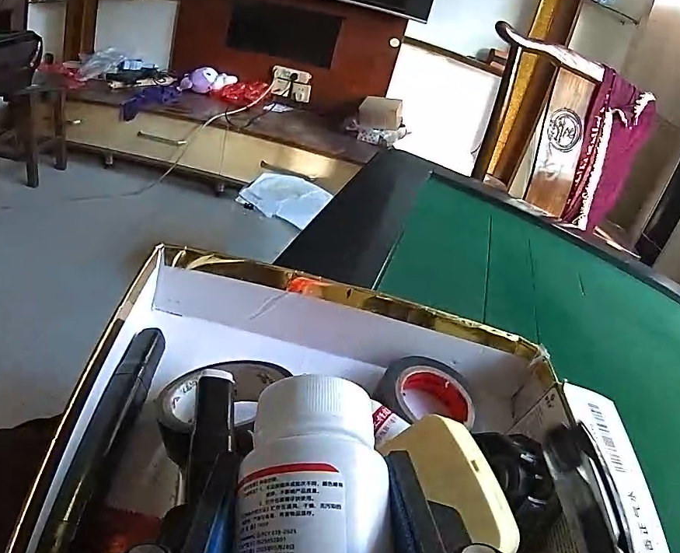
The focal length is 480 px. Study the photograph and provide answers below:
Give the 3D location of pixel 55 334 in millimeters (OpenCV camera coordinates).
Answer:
(-753, 133, 1097)

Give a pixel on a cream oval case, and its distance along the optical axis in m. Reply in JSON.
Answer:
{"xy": [451, 482], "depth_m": 0.140}

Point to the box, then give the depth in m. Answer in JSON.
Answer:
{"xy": [183, 288], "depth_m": 0.217}

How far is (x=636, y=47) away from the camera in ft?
4.86

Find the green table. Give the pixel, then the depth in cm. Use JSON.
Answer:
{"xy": [579, 319], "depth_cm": 38.4}

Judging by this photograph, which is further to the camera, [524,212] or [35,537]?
[524,212]

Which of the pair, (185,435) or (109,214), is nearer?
(185,435)

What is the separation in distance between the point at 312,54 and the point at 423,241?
5.831 ft

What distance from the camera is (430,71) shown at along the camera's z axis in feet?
6.13

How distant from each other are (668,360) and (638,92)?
2.710 ft

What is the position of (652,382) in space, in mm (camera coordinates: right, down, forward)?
(270, 79, 339)

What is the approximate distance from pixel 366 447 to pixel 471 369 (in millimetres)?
171

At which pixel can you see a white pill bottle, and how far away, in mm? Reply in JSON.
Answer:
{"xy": [312, 505], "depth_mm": 83}

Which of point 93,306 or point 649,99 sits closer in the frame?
point 649,99

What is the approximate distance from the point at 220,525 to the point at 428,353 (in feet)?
0.59

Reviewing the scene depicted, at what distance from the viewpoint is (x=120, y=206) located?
1.66 m

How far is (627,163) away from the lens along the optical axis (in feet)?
3.25

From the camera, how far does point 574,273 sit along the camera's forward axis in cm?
45.8

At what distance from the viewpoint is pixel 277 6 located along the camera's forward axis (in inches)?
71.51

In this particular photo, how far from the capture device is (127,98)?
179.1 cm

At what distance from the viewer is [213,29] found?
6.284 feet
